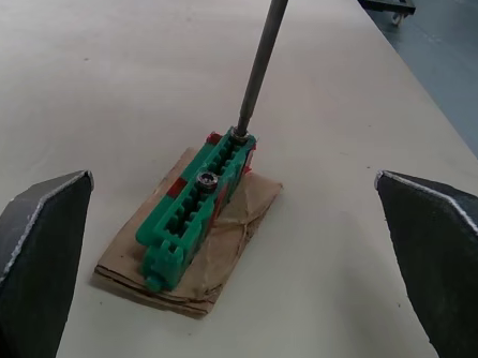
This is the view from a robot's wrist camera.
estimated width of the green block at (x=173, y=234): 1.3 centimeters
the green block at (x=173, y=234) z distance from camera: 9.3 centimeters
